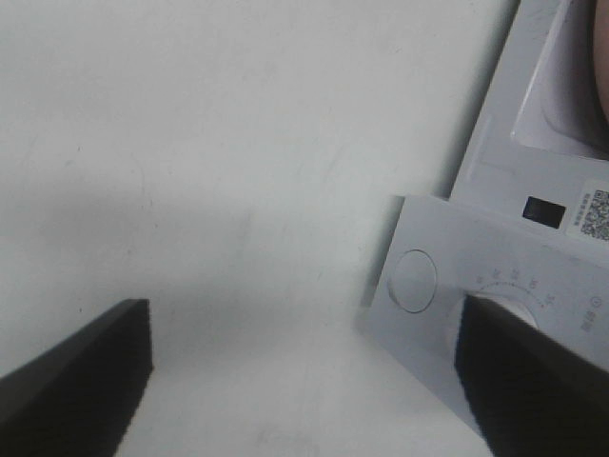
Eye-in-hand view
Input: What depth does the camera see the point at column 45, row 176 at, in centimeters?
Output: Estimated at 21.8 centimeters.
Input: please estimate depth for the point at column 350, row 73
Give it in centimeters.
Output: Roughly 27.1 centimeters.
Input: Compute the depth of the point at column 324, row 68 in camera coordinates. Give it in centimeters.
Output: The point at column 324, row 68 sits about 26.2 centimeters away.
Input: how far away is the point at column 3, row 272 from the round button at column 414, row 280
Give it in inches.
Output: Roughly 8.3 inches in a straight line.
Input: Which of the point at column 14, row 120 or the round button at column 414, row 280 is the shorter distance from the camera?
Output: The point at column 14, row 120, it seems.
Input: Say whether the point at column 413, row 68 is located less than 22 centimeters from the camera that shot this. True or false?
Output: false
